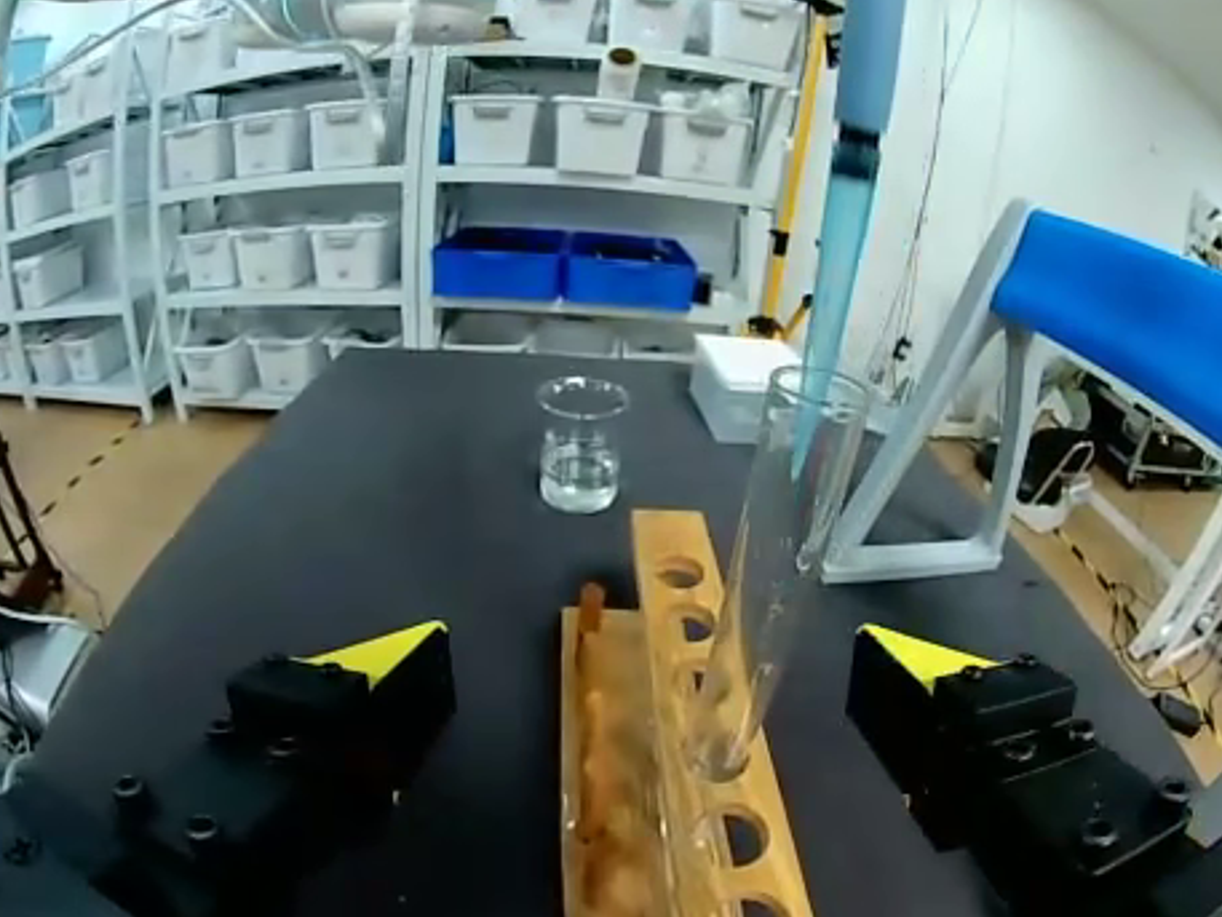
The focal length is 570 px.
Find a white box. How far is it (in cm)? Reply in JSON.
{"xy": [600, 132], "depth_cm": 147.8}
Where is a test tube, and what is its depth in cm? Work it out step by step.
Pixel: (731, 680)
Endpoints: (729, 565), (815, 586)
Span in the image = √((815 - 729)² + (586 - 565)²) = 89 px
Actual span ≈ 2.0 cm
Distance = focal length · actual span / span in the image = 570 · 2.0 / 89 = 12.8 cm
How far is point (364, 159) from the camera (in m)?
1.51
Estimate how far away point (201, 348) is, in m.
1.59
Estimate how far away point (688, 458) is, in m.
0.50
